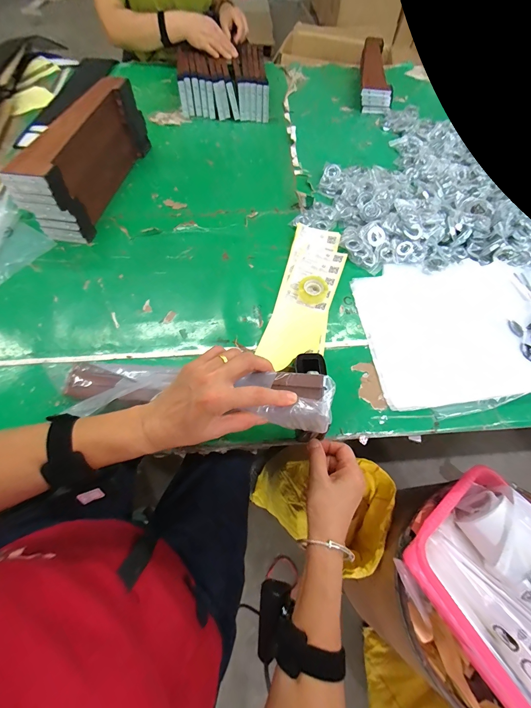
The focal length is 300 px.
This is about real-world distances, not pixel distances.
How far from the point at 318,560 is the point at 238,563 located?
0.739ft

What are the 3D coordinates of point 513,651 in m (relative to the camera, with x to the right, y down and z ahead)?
(0.351, 0.422, 0.428)

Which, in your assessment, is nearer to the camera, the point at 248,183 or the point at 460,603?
the point at 460,603

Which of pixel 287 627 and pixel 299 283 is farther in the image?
pixel 299 283

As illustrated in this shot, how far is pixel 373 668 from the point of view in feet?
2.442

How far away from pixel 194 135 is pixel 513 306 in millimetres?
799

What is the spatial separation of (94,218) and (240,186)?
315mm

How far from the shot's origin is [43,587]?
239mm

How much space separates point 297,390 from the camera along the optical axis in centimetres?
33.5

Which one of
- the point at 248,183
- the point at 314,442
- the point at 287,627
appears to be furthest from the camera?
the point at 248,183

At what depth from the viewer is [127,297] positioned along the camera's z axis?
1.748ft

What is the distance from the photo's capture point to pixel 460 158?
0.707 meters

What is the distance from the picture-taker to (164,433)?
310 millimetres

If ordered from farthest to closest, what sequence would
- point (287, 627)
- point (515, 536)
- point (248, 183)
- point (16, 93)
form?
point (16, 93)
point (248, 183)
point (515, 536)
point (287, 627)

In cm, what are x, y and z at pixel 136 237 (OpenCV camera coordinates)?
(-25.5, -23.1, 59.8)

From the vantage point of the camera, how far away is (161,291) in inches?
21.52

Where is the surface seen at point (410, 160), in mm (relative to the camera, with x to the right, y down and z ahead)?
(339, -452, 706)

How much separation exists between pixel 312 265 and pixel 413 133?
506mm

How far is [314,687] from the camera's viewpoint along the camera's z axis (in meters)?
0.272

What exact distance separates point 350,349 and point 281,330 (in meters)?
0.120

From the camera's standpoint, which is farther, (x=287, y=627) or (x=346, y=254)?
(x=346, y=254)

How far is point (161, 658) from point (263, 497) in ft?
2.289

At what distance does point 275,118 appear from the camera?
790mm
